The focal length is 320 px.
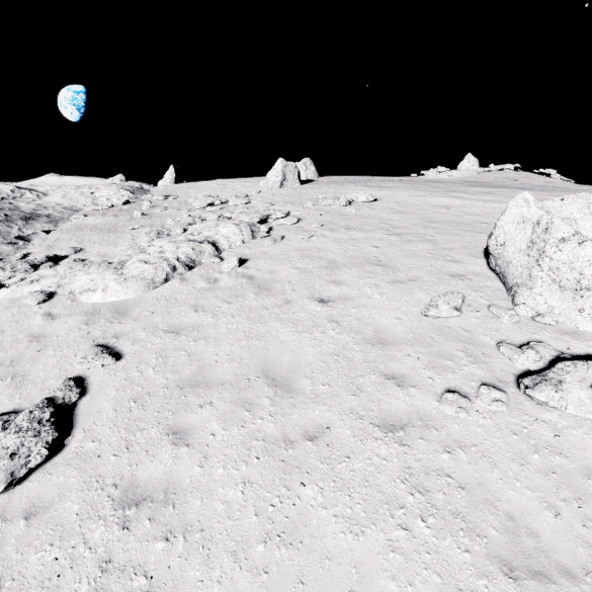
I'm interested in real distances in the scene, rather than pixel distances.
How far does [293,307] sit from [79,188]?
84.7ft

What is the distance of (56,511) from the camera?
4838mm

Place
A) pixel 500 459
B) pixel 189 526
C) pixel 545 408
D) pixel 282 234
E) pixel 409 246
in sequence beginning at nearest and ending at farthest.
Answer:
pixel 189 526, pixel 500 459, pixel 545 408, pixel 409 246, pixel 282 234

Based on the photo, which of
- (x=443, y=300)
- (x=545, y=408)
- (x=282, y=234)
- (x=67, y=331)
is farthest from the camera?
(x=282, y=234)

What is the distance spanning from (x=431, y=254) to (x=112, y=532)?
1111cm

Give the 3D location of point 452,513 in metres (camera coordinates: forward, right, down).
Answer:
(4.39, 2.10, 2.90)

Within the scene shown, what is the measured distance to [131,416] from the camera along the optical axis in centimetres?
620

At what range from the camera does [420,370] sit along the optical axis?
21.6 ft

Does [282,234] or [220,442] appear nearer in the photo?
[220,442]

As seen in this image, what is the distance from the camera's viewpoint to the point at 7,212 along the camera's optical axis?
61.7 ft

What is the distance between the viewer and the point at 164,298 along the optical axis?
10.1 m

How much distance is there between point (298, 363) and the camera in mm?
7065

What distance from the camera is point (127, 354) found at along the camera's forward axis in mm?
7797

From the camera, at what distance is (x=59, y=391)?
669 centimetres

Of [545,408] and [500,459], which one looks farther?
[545,408]

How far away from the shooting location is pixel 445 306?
7.88m

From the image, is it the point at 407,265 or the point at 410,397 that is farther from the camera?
the point at 407,265

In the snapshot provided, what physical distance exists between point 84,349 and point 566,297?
37.2 feet

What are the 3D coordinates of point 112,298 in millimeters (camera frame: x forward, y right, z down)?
(10165, -5683, 43)

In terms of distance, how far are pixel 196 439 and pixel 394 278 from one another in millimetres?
7107

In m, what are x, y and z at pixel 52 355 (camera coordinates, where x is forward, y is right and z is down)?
(7.98, -5.89, 1.43)

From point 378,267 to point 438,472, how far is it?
22.9ft

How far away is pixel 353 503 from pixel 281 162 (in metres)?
25.4
